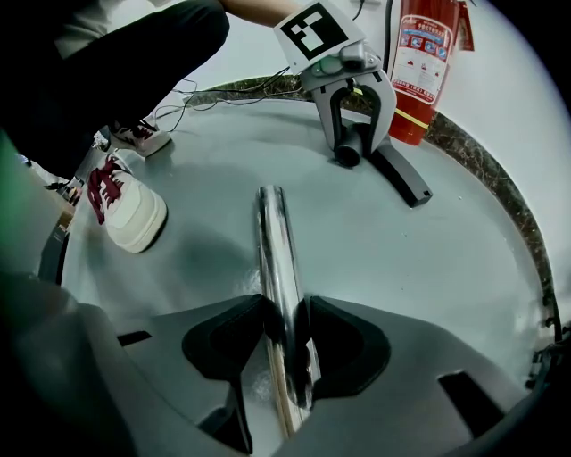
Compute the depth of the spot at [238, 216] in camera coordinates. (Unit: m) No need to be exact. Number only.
0.16
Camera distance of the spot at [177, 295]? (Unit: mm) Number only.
117
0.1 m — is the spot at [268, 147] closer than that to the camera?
no
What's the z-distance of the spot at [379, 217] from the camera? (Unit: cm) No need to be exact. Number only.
15
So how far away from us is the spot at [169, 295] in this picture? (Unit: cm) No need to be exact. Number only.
12
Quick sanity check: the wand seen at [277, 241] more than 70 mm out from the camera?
yes
